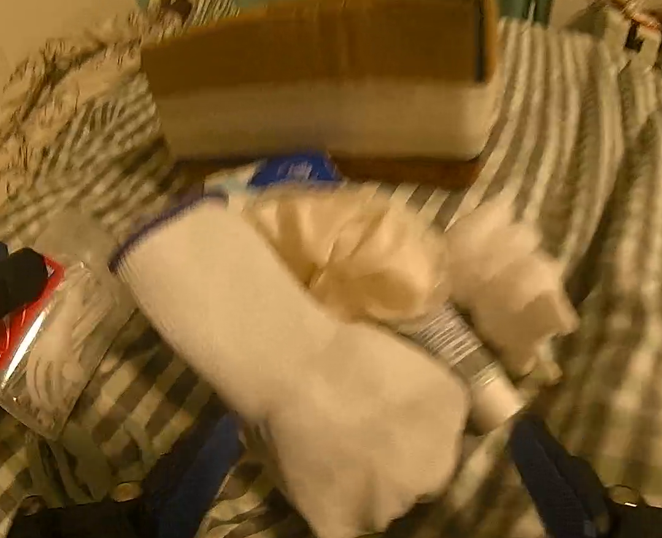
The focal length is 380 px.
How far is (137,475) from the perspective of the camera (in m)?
0.137

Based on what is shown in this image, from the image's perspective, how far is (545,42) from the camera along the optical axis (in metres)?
0.373

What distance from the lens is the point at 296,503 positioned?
4.21 inches

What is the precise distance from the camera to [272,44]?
177 millimetres

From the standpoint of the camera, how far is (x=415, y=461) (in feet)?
0.333

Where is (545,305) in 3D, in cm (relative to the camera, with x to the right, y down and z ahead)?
(8.1, 1.3, 12.7)

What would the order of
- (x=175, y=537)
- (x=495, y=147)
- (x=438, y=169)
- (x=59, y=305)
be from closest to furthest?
(x=175, y=537)
(x=59, y=305)
(x=438, y=169)
(x=495, y=147)

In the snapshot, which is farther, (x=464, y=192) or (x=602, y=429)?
(x=464, y=192)

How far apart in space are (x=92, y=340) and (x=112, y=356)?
0.013 meters

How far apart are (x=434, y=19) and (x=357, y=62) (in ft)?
0.146

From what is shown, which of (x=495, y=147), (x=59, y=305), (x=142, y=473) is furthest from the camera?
(x=495, y=147)

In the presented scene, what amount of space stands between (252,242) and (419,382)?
0.237ft

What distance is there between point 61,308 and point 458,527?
207 mm

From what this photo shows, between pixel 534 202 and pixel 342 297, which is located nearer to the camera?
pixel 342 297

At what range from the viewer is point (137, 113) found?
1.247 feet

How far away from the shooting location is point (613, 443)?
9.1cm

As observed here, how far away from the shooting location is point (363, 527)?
10.5 centimetres

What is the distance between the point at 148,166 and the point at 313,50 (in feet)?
0.678

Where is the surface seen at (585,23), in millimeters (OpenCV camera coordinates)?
(1256, -1363, 1338)

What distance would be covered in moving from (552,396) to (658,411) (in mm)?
51

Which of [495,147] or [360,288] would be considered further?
[495,147]

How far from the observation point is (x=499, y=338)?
14.4 cm

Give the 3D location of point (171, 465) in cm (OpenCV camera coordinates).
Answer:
(-3.9, 4.4, 7.4)
